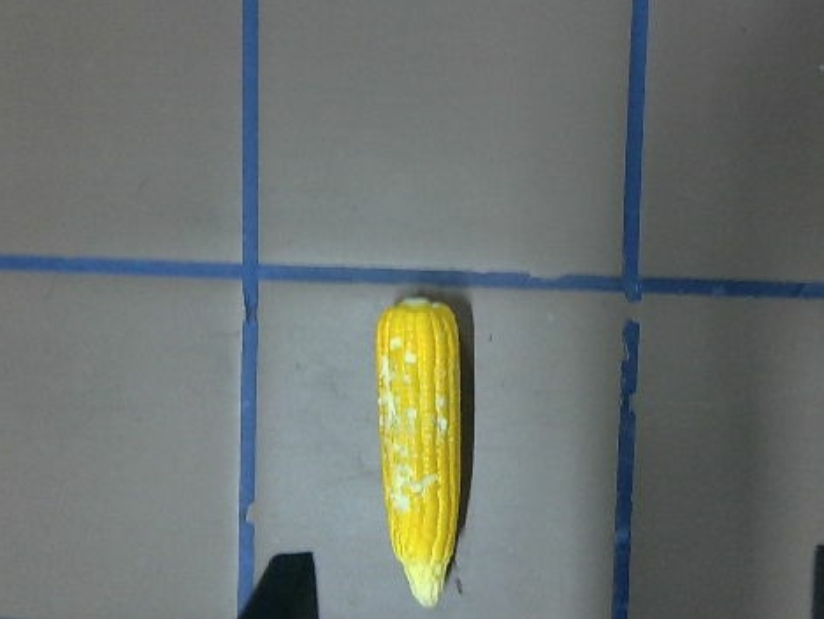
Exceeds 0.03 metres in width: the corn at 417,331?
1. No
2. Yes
2

